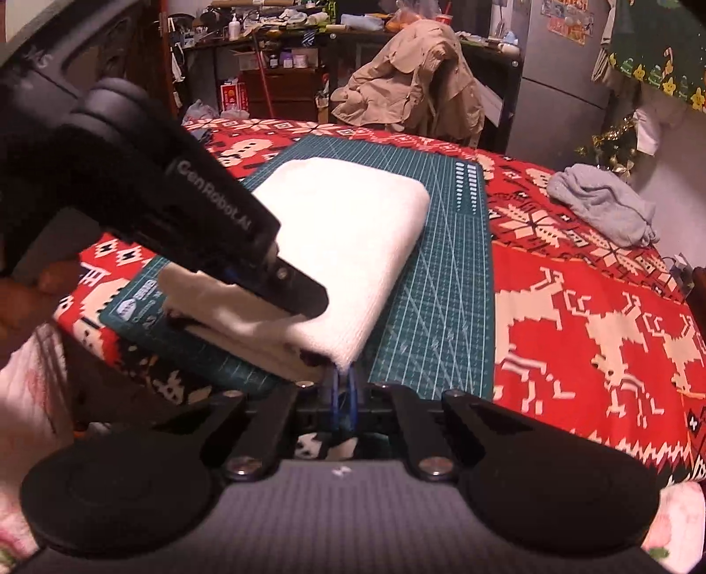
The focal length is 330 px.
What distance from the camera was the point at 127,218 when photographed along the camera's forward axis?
8.7 centimetres

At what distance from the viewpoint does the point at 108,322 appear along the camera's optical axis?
8.62 inches

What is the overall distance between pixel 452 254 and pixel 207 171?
248mm

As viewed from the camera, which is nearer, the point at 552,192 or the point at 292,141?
the point at 552,192

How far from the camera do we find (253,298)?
0.595ft

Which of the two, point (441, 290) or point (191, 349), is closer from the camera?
point (191, 349)

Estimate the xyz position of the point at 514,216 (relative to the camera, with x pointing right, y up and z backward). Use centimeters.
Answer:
(21.3, 9.1, -35.3)

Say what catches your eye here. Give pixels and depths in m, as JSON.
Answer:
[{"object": "crumpled grey garment", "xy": [604, 208], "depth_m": 0.346}, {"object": "beige jacket", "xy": [410, 83], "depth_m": 0.960}]

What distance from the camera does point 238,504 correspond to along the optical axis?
4.5 centimetres

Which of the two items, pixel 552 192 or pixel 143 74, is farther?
pixel 143 74

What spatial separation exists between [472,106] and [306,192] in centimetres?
116.4

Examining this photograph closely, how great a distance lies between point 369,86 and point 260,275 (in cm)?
121.5

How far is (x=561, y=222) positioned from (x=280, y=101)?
1.878 metres

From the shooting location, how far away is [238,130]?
0.570 m

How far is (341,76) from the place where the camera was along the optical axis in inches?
59.88

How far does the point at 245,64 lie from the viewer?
1.657 metres

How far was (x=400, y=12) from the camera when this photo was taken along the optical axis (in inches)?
47.08

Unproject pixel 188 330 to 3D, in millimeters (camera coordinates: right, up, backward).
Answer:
(-108, -28, -214)
